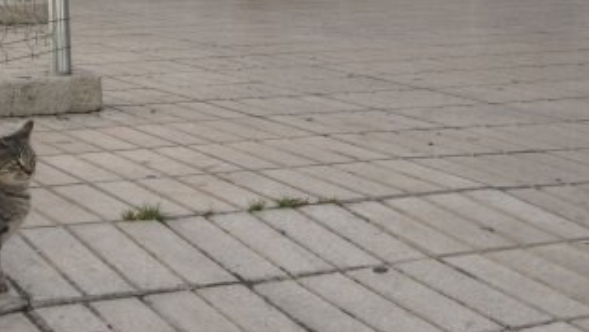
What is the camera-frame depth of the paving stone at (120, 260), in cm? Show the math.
Edges: (73, 228), (181, 283)
Real span across the view ≈ 34.2 cm
Apparent span = sqrt((181 - 73)^2 + (283 - 228)^2) = 121 px
Focal length ≈ 1370 px
Distance from the camera = focal length * real span / apparent span = 1370 * 34.2 / 121 = 387.2 cm
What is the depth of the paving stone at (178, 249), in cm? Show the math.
Edges: (121, 225), (235, 279)
Real span across the view ≈ 35.9 cm
Apparent span = sqrt((235 - 121)^2 + (279 - 225)^2) = 126 px
Distance from the camera = focal length * real span / apparent span = 1370 * 35.9 / 126 = 390.3 cm
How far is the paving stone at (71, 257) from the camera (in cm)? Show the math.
Edges: (24, 232), (132, 288)
Real span across the view ≈ 33.8 cm
Apparent span = sqrt((132 - 24)^2 + (288 - 232)^2) = 122 px
Distance from the camera = focal length * real span / apparent span = 1370 * 33.8 / 122 = 379.6 cm
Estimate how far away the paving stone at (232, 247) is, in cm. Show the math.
Edges: (180, 219), (268, 278)
Real span across the view ≈ 30.9 cm
Apparent span = sqrt((268 - 180)^2 + (278 - 219)^2) = 106 px
Distance from the camera = focal length * real span / apparent span = 1370 * 30.9 / 106 = 399.4 cm
